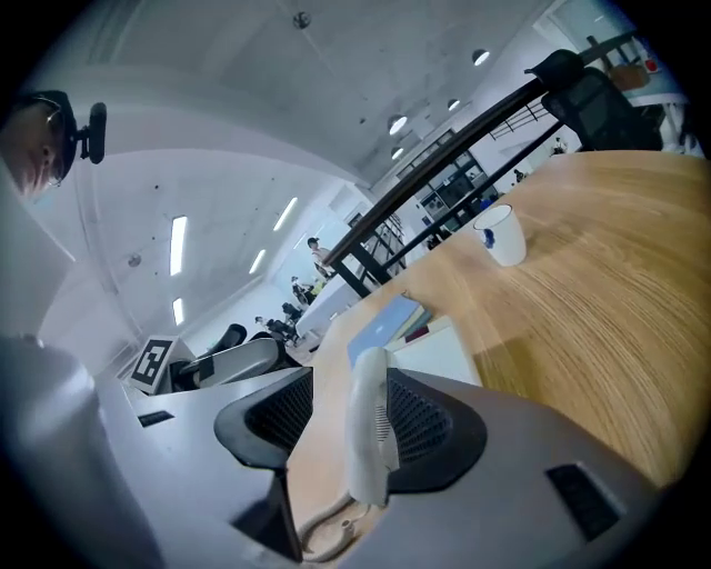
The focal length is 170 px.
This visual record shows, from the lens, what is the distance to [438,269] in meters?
0.460

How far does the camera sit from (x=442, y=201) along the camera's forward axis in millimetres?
5313

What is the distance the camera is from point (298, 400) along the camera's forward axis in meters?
0.086

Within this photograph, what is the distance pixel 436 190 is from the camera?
5.255 metres

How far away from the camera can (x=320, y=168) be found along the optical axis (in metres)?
2.359

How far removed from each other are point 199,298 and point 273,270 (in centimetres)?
273.7

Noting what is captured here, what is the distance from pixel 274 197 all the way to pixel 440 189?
18.017ft

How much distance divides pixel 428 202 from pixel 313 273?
482.7cm

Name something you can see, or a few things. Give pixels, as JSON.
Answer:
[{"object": "white handset", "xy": [370, 432]}]

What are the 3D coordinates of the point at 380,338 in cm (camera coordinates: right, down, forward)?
(6.1, 12.6, 38.2)

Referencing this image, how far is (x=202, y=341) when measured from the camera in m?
3.785

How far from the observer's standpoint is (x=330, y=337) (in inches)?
28.77

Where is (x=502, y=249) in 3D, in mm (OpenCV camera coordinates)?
(258, -61, 235)

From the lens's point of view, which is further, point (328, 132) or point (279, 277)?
point (279, 277)

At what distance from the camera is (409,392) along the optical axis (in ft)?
0.245

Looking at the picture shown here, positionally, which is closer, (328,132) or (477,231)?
(477,231)

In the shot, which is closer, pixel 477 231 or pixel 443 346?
pixel 443 346

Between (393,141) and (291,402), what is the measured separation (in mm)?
6698
